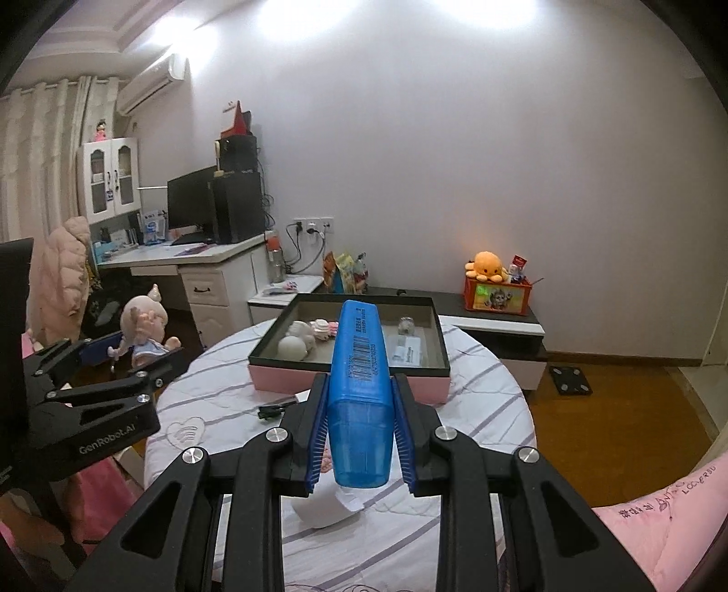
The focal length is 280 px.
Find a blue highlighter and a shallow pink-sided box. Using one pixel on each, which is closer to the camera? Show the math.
Blue highlighter: pixel (360, 412), depth ≈ 9.7 cm
Shallow pink-sided box: pixel (274, 375), depth ≈ 37.2 cm
Comparison: 9.7 < 37.2
Closer to the camera: blue highlighter
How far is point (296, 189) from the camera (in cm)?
144.1
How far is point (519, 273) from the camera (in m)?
1.276
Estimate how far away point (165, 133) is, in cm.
145.2
